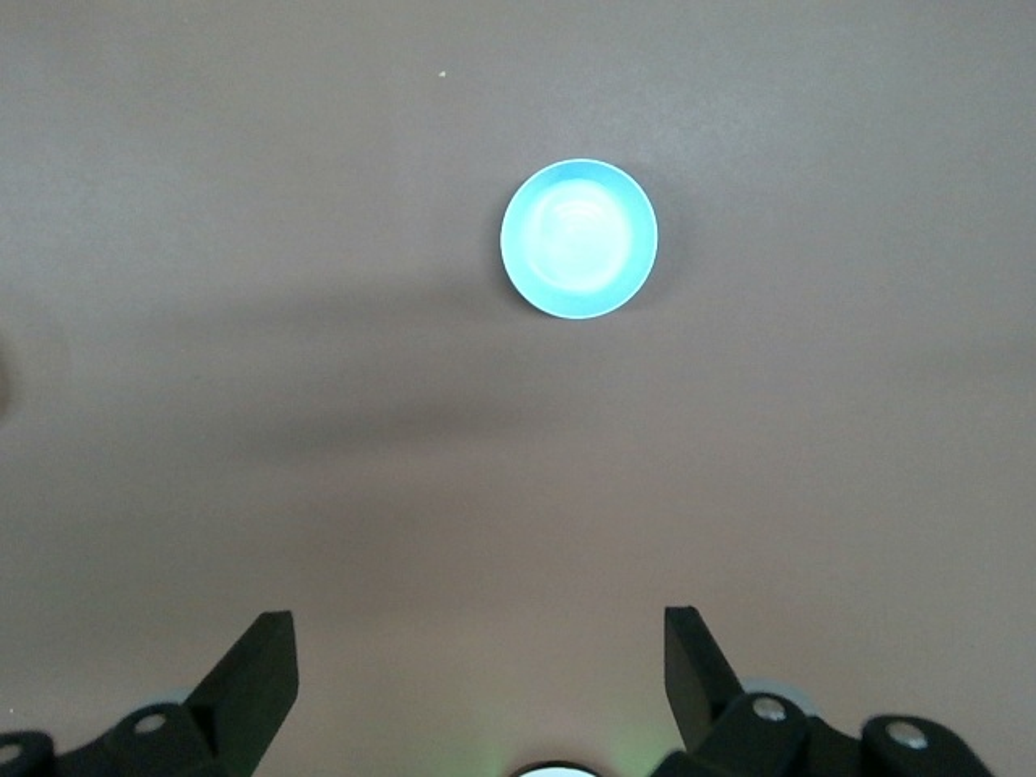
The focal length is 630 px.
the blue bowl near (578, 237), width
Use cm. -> 12.5
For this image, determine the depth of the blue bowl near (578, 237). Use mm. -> 515
